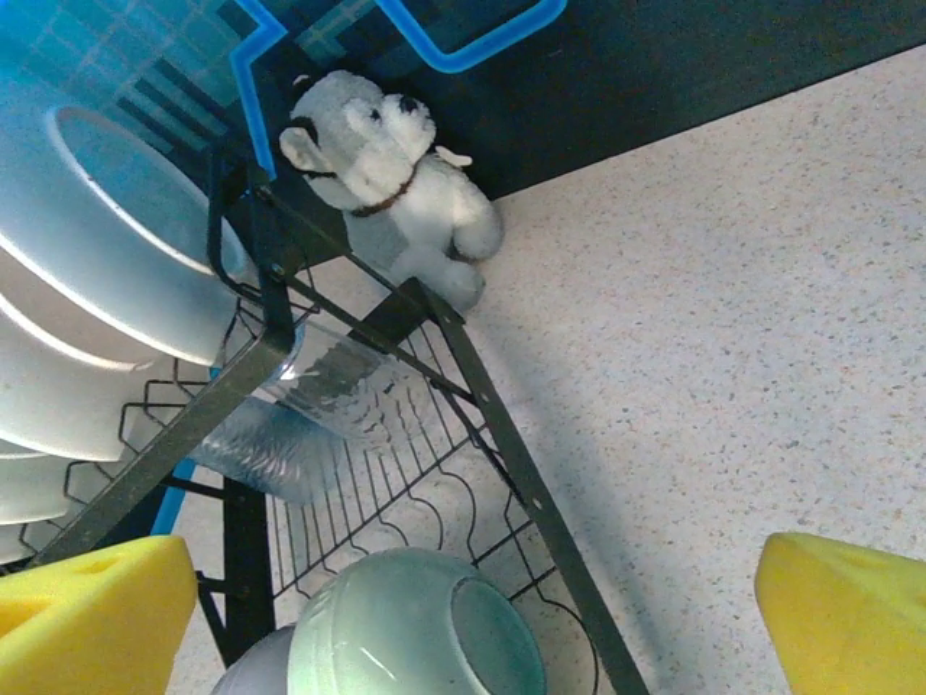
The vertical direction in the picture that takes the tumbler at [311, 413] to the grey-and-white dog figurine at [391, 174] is up.
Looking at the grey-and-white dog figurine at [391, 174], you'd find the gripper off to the right in this shot.
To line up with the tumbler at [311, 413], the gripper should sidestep left.
